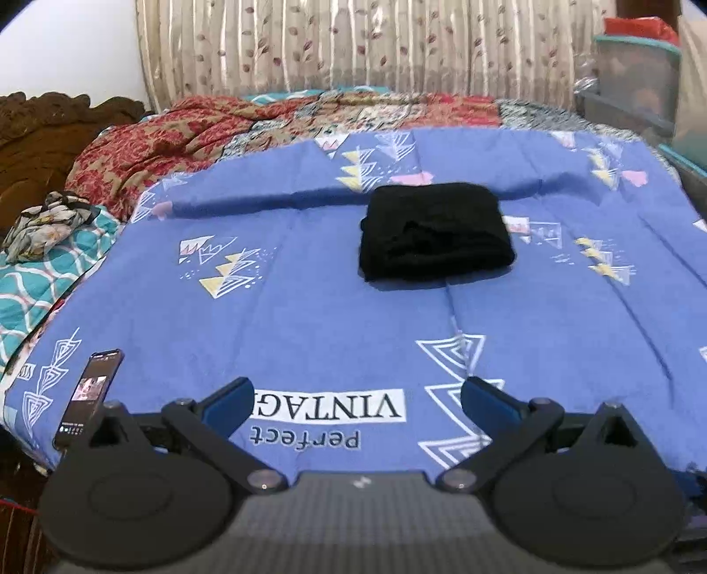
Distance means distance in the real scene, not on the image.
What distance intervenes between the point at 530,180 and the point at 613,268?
0.28 meters

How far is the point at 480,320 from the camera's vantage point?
36.4 centimetres

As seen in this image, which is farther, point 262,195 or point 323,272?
point 262,195

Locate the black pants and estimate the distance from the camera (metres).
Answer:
(435, 233), 0.397 metres

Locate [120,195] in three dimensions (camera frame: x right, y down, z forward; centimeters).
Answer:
(-66.7, -29.9, 69.0)

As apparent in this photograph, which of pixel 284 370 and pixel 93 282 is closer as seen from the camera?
pixel 284 370

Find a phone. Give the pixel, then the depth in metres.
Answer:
(89, 397), 0.298 metres

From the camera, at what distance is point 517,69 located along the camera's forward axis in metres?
1.04

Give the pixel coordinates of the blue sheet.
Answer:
[309, 318]

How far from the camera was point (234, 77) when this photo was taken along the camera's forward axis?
3.667ft

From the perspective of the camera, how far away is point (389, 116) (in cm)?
76.8

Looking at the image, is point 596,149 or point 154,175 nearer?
point 596,149

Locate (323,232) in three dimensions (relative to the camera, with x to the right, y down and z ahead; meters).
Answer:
(-0.068, -0.122, 0.557)

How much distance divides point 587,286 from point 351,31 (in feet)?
4.21

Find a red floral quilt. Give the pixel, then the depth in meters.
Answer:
[146, 146], 0.742 meters

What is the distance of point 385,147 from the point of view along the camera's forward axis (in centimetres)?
65.2

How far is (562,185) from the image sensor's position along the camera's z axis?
589mm

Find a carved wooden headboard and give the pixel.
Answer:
(44, 137)

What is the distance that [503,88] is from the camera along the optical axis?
44.14 inches

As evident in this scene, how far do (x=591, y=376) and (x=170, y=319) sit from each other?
1.715 ft

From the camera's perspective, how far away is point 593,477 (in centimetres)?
4.8

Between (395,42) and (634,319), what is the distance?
1.32 meters
